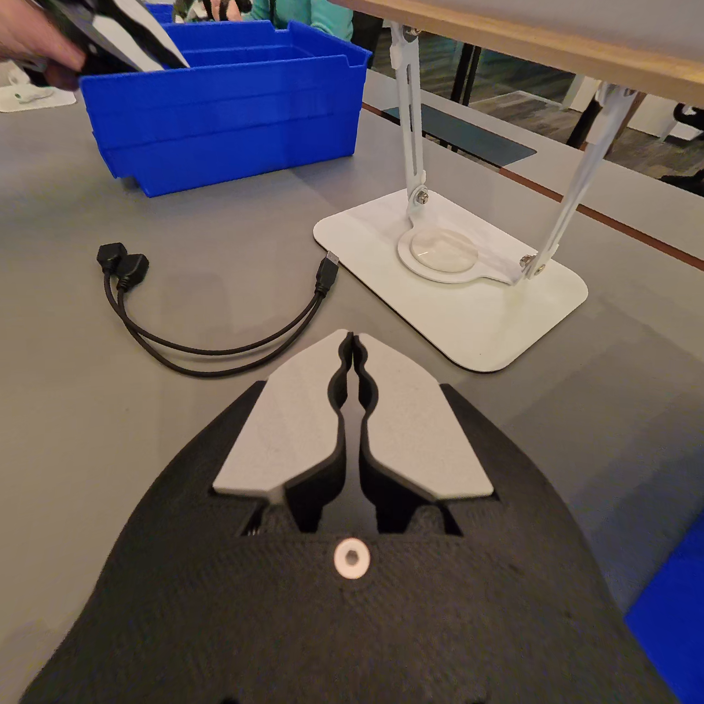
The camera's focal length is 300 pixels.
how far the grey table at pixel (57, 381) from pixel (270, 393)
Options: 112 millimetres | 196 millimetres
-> 196 millimetres
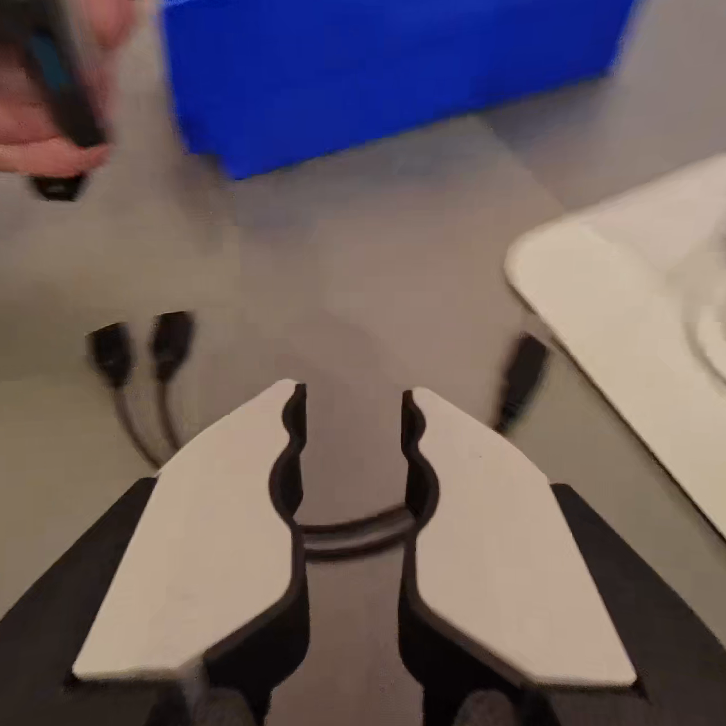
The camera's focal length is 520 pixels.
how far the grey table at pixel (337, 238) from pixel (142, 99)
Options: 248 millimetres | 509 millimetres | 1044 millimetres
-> 248 millimetres
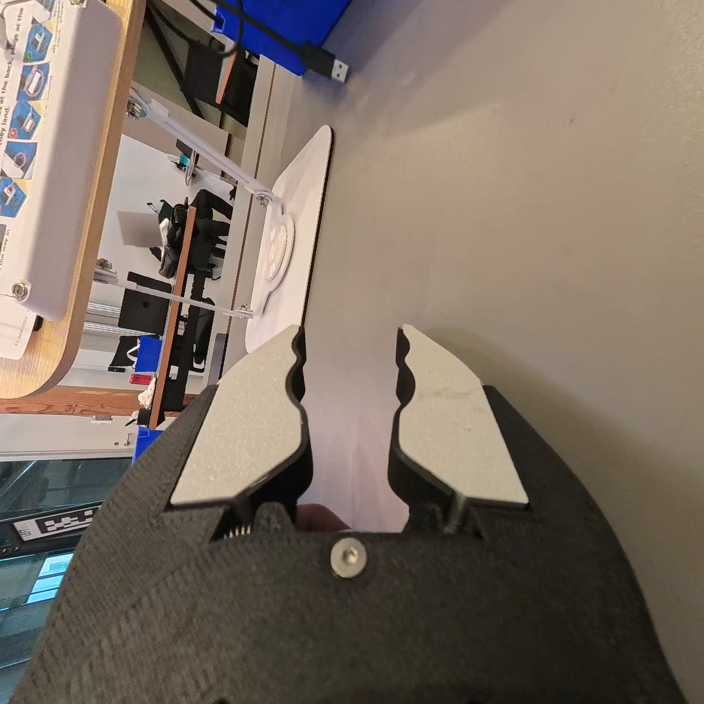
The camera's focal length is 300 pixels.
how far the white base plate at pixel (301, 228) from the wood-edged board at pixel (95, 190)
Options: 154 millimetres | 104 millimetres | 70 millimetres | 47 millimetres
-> 154 millimetres
